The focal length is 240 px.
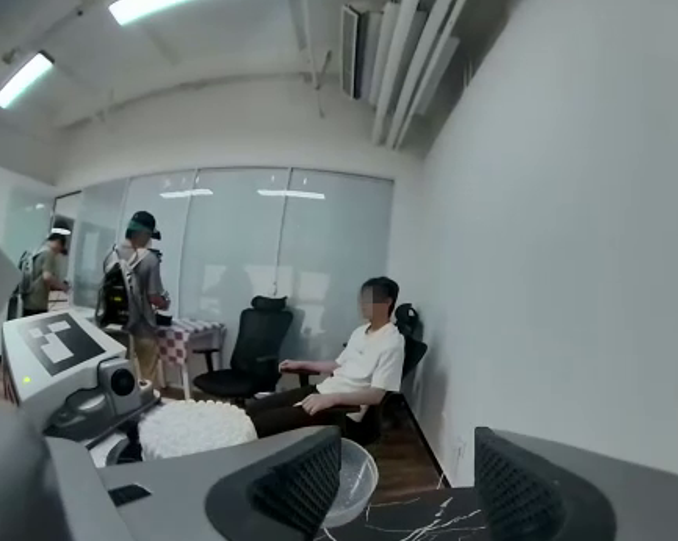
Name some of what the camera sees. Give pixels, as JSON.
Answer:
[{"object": "clear round lid", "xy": [346, 482]}]

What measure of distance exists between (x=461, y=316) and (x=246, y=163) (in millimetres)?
2792

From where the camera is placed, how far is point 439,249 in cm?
172.0

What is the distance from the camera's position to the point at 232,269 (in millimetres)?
2658

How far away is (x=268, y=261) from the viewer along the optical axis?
2.643 meters

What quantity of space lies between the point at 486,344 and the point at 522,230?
52.2cm

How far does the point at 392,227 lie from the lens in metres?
2.600

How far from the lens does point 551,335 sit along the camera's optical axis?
0.498 m

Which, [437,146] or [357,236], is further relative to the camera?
[357,236]

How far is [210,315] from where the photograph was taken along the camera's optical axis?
263.0 cm

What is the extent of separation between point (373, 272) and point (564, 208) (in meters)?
2.094

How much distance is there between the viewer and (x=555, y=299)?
20.22 inches

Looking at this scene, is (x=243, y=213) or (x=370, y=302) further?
(x=243, y=213)

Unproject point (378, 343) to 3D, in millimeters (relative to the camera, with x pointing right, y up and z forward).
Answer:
(210, -407, 1270)

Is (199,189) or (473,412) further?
(199,189)

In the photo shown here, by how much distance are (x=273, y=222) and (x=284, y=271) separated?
1.788ft

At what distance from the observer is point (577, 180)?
47.0 cm

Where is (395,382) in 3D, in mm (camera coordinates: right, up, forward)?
(288, -608, 1164)
